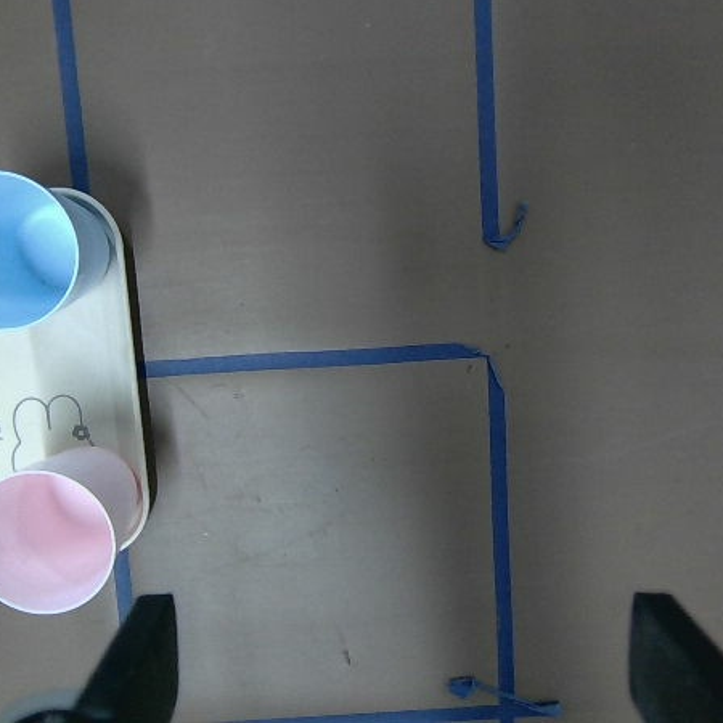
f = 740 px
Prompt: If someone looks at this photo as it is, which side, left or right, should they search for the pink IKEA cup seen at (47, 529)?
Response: left

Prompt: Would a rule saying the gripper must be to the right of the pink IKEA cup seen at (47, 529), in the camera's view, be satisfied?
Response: yes

